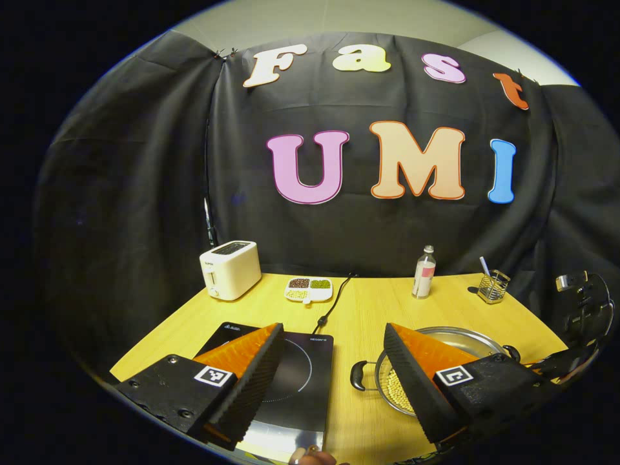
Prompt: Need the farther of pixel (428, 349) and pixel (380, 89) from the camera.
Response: pixel (380, 89)

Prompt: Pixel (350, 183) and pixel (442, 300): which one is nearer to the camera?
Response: pixel (442, 300)

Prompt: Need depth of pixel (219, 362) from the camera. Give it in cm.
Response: ~8.3 centimetres

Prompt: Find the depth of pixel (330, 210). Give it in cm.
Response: ~72.6 centimetres

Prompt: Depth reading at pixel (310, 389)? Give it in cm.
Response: ~24.2 centimetres

